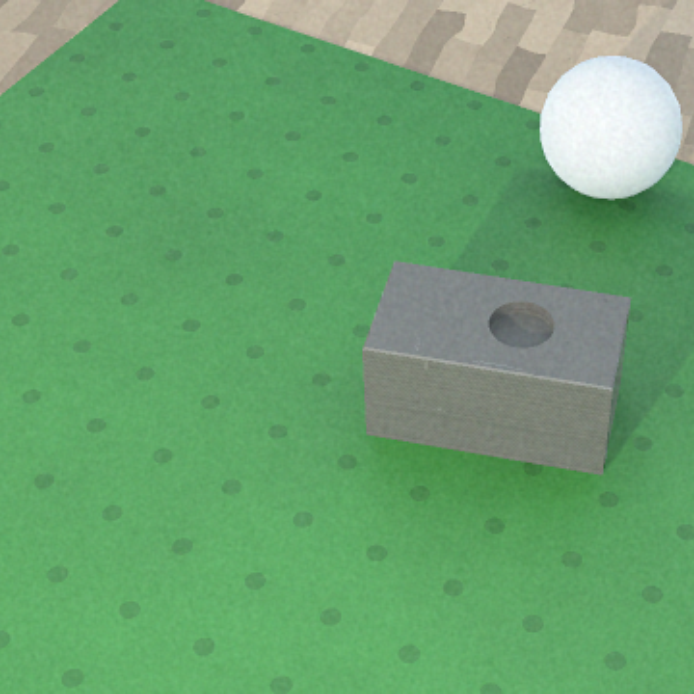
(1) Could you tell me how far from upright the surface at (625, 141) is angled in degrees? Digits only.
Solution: 26
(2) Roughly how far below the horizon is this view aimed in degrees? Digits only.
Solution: 46
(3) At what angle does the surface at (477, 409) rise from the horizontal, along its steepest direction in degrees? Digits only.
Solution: 90
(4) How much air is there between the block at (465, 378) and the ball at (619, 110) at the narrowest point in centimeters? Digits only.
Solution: 6
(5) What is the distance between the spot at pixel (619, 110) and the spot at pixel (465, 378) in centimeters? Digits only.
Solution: 11
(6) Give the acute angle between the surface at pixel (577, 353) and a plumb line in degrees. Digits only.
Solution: 90
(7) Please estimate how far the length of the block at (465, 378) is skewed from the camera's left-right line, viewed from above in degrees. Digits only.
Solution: 15
